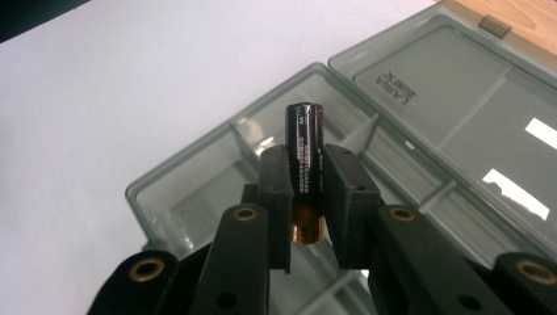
> Depth check: which is nearer the camera, point <322, 156> or point <505, 198>?
(A) point <505, 198>
(B) point <322, 156>
(B) point <322, 156>
> For point <411, 47> and point <54, 247>, how much farther from the camera is the first?
(A) 2.5 centimetres
(B) 3.8 centimetres
(C) 5.9 centimetres
(D) 9.1 centimetres
(B) 3.8 centimetres
> So how far away from us is point <336, 125> in this picture?
(A) 41.4 centimetres
(B) 9.3 centimetres
(C) 19.6 centimetres
(C) 19.6 centimetres
> Camera distance of point <336, 24>?
(A) 15.4 centimetres
(B) 24.0 centimetres
(B) 24.0 centimetres
> Estimate the true distance between point <505, 198> and point <54, 247>.
(A) 15.5 centimetres
(B) 27.3 centimetres
(C) 84.6 centimetres
(D) 48.1 centimetres
(B) 27.3 centimetres
